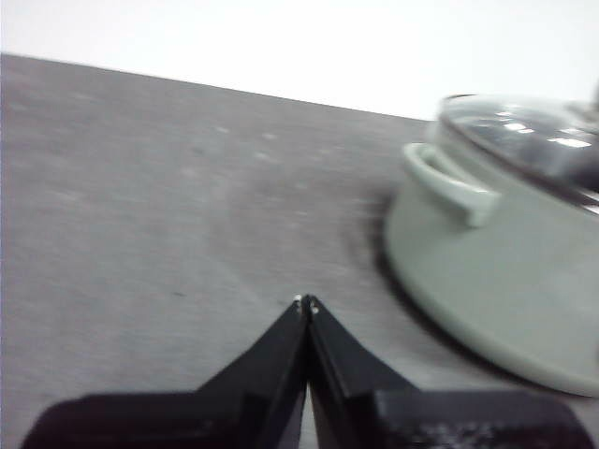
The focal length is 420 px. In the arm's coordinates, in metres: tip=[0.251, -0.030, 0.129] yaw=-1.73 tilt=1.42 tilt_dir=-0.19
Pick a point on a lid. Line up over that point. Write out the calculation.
Lid: pixel (546, 154)
Where the gripper would land: below the picture
Error right in the picture ≈ 0.213 m
Error up in the picture ≈ 0.253 m
Picture right, in the arm's axes = (cos(yaw), sin(yaw)) = (cos(-1.73), sin(-1.73)) = (-0.159, -0.987)
Picture up, in the arm's axes = (-sin(yaw), cos(yaw)) = (0.987, -0.159)
Move = error right × picture right + error up × picture up = 0.213 × (-0.159, -0.987) + 0.253 × (0.987, -0.159) = (0.216, -0.250) m
New position = tip + move = (0.251, -0.030) + (0.216, -0.250) = (0.467, -0.280) m
Length of the move = √(0.216² + (-0.250)²) = 0.330 m
Lined up before the move (within 0.02 m)? 0.330 ≥ 0.02, so no
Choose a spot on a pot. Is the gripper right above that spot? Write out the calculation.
Pot: pixel (491, 226)
Where the gripper would land: below the picture
Error right in the picture ≈ 0.118 m
Error up in the picture ≈ 0.122 m
Picture right, in the arm's axes = (cos(yaw), sin(yaw)) = (cos(-1.73), sin(-1.73)) = (-0.159, -0.987)
Picture up, in the arm's axes = (-sin(yaw), cos(yaw)) = (0.987, -0.159)
Move = error right × picture right + error up × picture up = 0.118 × (-0.159, -0.987) + 0.122 × (0.987, -0.159) = (0.102, -0.136) m
New position = tip + move = (0.251, -0.030) + (0.102, -0.136) = (0.353, -0.166) m
Length of the move = √(0.102² + (-0.136)²) = 0.170 m
Lined up (within 0.02 m)? 0.170 ≥ 0.02, so no
